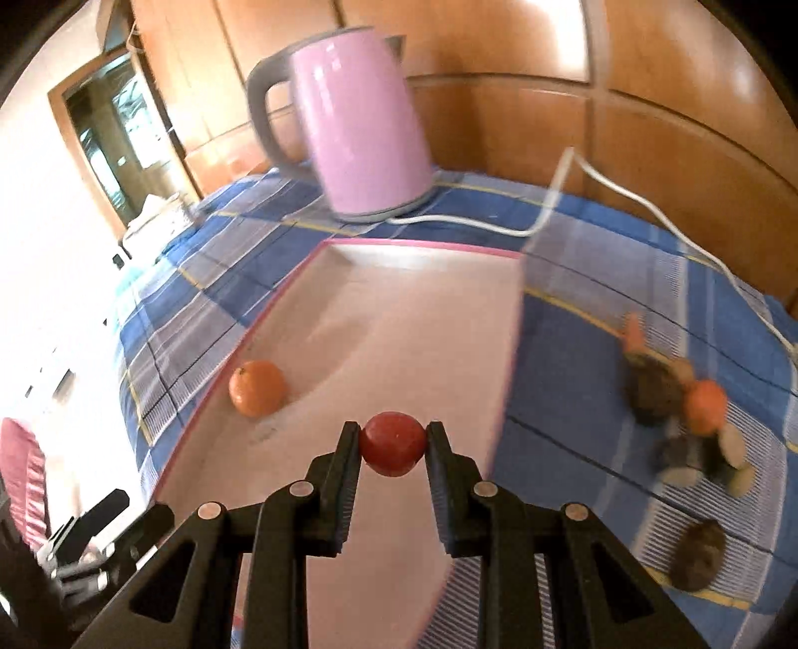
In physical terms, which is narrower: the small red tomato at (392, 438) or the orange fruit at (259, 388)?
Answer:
the small red tomato
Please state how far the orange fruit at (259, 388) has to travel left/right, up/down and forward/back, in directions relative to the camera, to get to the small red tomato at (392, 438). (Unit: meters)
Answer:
0.084 metres to the right / 0.006 metres down / 0.076 metres back
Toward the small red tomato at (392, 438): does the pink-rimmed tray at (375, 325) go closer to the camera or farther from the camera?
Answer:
closer
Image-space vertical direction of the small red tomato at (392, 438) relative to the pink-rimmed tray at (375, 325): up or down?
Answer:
down
